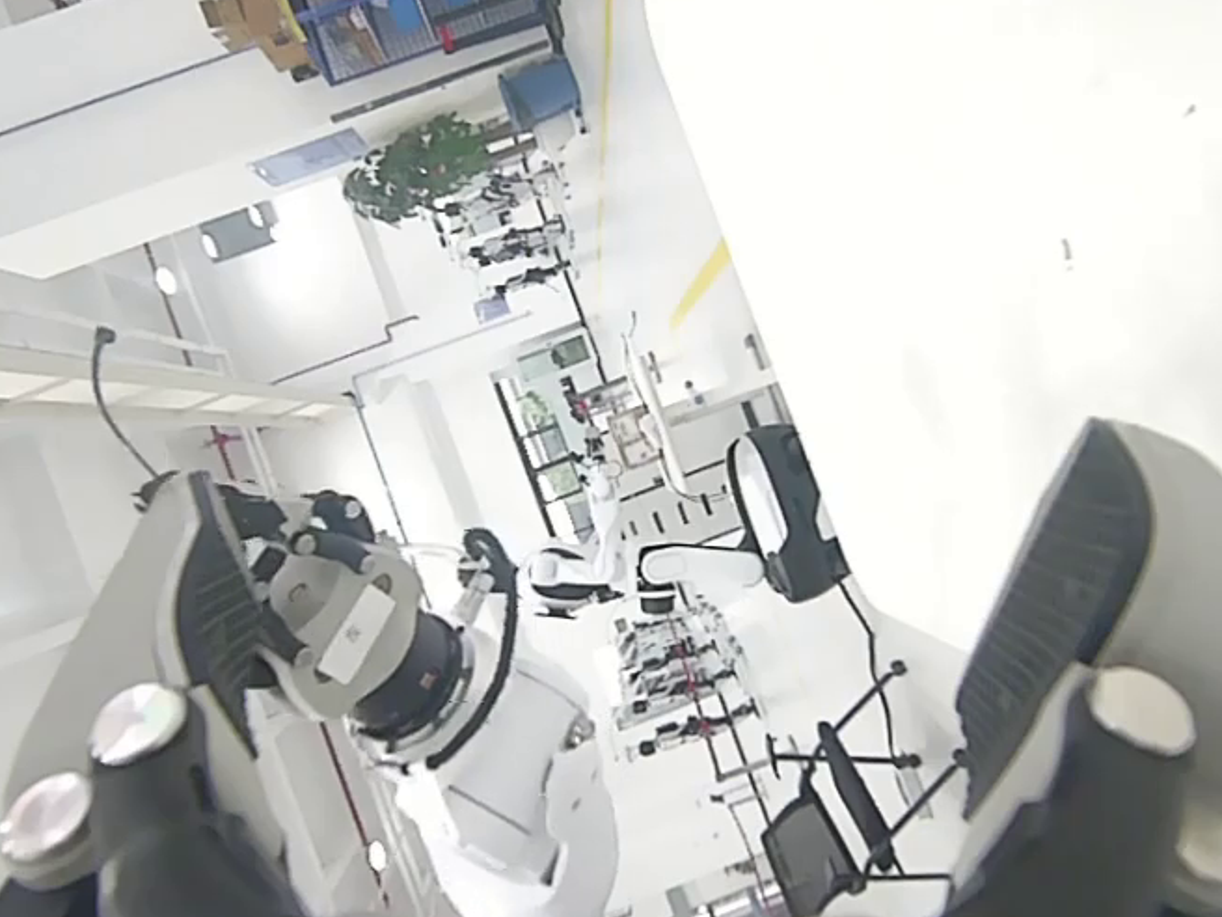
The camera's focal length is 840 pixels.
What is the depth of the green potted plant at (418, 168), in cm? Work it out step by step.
Actual span ≈ 112.4 cm
Endpoints: (356, 211), (478, 129)
Span in pixels = √((478 - 356)² + (211 - 129)²) = 147 px
Distance = focal length × actual span / span in pixels = 840 × 112.4 / 147 = 642.3 cm
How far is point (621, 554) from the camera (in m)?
3.22
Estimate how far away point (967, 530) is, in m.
0.46
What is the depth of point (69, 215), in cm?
541.4
